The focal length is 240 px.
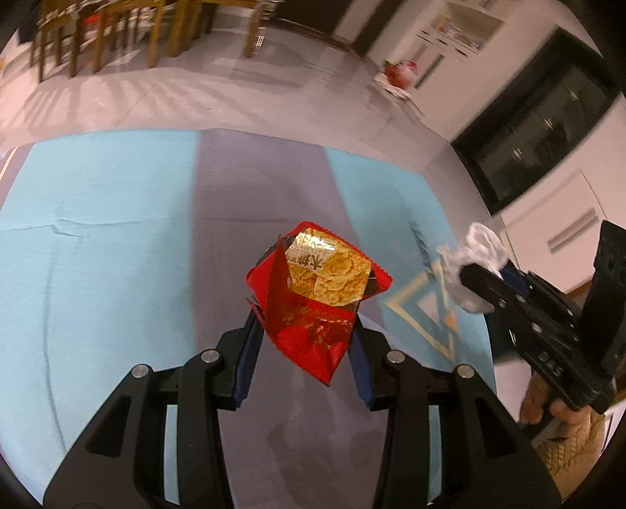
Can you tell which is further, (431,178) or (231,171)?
(431,178)

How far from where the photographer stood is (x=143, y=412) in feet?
0.166

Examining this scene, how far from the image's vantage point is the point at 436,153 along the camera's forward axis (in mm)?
1491

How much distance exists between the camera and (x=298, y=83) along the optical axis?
1.119m

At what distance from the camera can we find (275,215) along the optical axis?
8.48 inches

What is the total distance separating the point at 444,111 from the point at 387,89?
1.981ft

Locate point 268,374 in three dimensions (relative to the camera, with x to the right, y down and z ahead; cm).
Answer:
(-2.6, 8.9, 15.6)

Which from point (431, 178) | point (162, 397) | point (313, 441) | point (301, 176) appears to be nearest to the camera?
point (162, 397)

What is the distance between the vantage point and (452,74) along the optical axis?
4.420ft

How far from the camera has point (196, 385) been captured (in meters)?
0.064

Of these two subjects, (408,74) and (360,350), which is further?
(408,74)

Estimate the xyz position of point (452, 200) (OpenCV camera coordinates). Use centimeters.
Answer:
(86.9, -30.0, 120.3)

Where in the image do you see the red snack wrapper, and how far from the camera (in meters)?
(313, 309), 0.101 meters

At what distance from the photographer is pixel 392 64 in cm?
188.7

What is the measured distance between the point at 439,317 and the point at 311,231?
0.781ft

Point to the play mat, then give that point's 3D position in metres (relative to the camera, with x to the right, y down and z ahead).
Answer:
[98,235], at (-0.165, -0.013, 0.140)

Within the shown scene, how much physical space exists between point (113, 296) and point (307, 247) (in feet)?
0.473

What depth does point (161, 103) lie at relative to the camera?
64.9 centimetres

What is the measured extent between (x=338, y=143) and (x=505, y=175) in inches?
71.52
